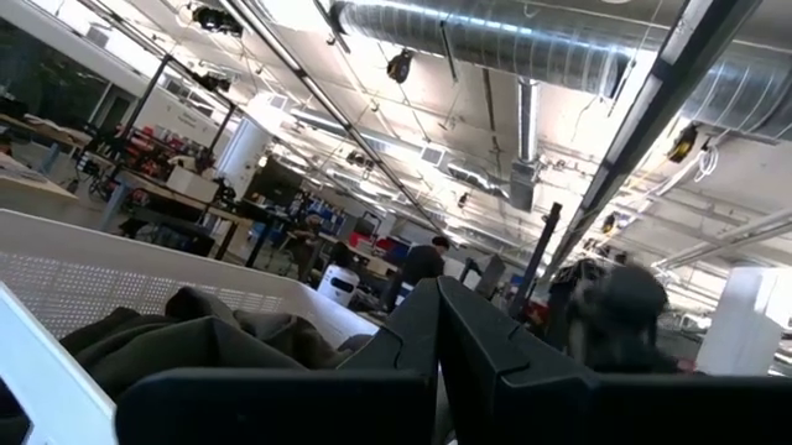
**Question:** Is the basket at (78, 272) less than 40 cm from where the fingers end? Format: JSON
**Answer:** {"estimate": true}

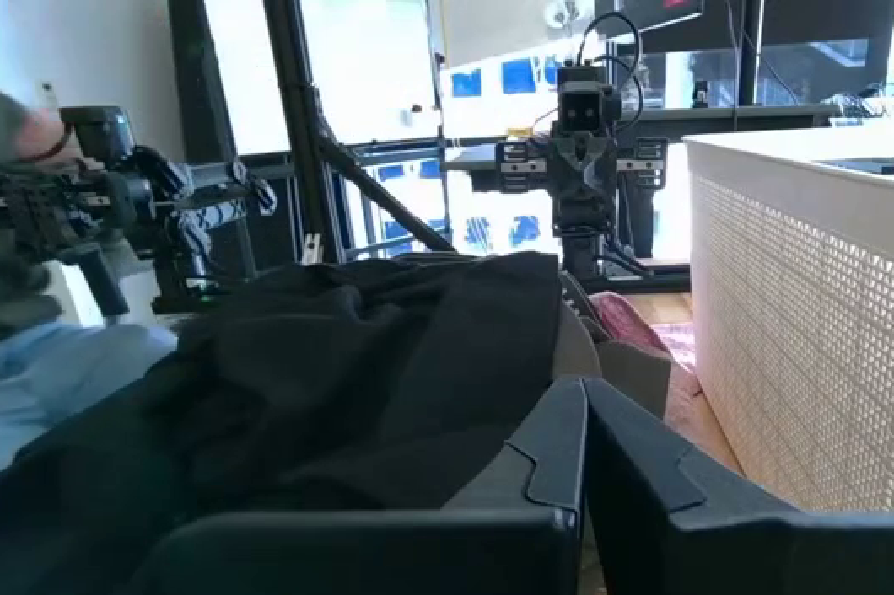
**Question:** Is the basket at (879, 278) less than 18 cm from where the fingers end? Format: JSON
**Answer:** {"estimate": true}

